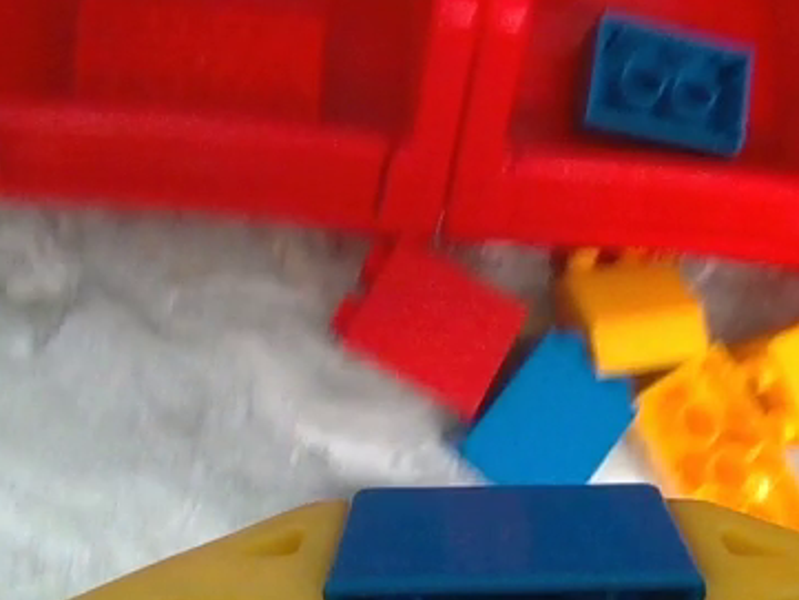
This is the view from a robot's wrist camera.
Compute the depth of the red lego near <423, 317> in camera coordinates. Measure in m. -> 0.219
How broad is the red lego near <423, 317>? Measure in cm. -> 4.1
